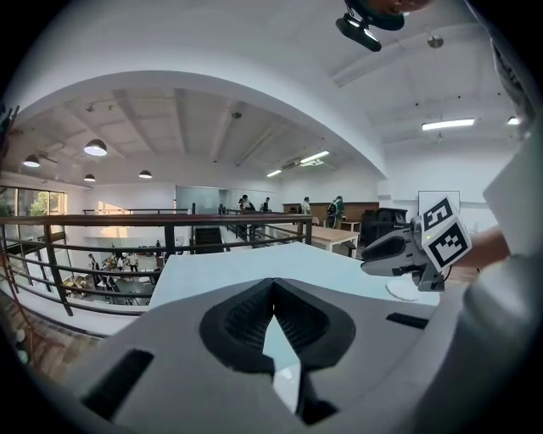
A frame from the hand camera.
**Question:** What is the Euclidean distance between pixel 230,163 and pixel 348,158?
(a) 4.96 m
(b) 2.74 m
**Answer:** (a)

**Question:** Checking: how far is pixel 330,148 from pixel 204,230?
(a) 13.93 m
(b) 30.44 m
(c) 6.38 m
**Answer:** (c)

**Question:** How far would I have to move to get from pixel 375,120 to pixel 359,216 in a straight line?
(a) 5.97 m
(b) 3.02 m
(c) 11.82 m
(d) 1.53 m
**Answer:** (b)

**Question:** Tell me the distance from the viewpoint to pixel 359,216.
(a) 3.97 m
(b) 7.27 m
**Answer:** (a)

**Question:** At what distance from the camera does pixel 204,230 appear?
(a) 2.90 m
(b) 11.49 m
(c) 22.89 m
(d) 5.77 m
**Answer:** (d)

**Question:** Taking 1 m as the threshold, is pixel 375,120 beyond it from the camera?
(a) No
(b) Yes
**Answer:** (b)

